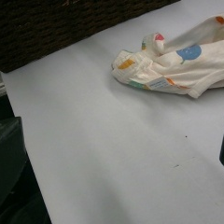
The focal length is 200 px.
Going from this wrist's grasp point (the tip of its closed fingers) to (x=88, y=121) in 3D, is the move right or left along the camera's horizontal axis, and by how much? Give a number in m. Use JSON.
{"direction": "left", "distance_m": 0.033}

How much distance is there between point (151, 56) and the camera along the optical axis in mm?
264

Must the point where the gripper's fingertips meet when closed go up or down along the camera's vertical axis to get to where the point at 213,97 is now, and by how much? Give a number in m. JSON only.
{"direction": "up", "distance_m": 0.023}

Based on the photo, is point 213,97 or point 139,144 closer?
point 139,144

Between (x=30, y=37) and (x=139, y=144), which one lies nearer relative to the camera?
(x=139, y=144)

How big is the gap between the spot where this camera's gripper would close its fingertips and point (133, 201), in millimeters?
92

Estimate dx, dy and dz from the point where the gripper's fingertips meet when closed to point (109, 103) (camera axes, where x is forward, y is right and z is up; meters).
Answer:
(0.138, -0.008, 0.016)

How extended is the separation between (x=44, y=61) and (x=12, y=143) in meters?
0.286

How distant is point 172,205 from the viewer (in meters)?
0.166

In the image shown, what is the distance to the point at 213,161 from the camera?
186mm

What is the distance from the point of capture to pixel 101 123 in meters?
0.232

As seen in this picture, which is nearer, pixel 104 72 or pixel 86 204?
pixel 86 204

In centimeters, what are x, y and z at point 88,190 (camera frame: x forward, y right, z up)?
(18.2, -2.2, -7.1)

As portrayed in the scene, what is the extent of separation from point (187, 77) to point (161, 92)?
0.036m

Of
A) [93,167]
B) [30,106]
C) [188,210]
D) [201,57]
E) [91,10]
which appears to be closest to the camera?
[188,210]

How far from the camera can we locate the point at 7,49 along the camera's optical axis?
0.971ft

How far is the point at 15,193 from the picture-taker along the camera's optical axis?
7.25 inches

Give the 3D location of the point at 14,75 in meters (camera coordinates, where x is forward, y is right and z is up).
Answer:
(0.317, -0.155, 0.059)

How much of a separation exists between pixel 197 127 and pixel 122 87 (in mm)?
105

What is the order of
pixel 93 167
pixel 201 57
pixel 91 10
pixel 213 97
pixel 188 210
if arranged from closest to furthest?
pixel 188 210
pixel 93 167
pixel 201 57
pixel 213 97
pixel 91 10

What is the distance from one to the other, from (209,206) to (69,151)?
0.446 feet

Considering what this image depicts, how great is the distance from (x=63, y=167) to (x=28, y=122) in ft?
0.273

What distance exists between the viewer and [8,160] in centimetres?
7.1

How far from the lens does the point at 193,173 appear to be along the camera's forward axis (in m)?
0.181

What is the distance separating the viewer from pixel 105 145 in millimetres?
213

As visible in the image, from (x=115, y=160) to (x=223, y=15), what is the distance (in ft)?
0.680

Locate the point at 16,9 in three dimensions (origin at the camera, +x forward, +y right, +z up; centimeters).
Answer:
(27.3, -13.2, 14.1)
